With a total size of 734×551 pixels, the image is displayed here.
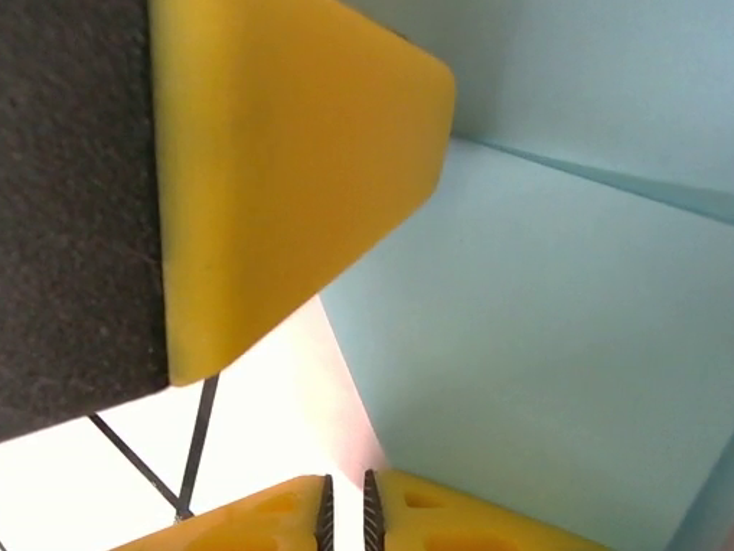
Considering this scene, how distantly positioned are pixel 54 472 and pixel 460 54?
0.562 ft

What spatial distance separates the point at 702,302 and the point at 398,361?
0.04 m

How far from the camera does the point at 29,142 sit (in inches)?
1.39

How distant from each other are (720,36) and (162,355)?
2.53 inches

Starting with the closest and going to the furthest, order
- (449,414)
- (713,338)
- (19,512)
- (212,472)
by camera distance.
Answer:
1. (713,338)
2. (449,414)
3. (212,472)
4. (19,512)

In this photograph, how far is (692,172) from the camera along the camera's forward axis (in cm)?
6.5

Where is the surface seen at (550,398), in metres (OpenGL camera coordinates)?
(0.025, -0.017, -0.078)

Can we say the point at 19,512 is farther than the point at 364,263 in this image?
Yes

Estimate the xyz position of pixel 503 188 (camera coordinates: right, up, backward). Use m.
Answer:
(0.018, 0.012, -0.077)

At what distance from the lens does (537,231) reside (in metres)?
0.07

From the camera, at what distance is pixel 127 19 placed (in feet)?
0.11

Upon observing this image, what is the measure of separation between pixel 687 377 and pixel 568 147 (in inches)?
1.21

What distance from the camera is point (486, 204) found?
79 mm

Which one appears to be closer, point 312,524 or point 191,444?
point 312,524

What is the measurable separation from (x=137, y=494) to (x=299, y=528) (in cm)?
9.4

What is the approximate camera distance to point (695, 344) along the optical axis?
67 mm

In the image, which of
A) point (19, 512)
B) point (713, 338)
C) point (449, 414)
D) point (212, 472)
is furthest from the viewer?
point (19, 512)

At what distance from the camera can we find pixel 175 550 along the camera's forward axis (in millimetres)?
64

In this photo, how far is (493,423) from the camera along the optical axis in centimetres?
8.3

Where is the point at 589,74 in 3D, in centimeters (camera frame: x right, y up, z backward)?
(2.6, 2.4, -6.9)

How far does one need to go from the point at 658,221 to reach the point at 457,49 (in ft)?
0.11

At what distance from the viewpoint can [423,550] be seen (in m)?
0.07

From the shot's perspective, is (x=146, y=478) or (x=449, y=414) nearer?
(x=449, y=414)
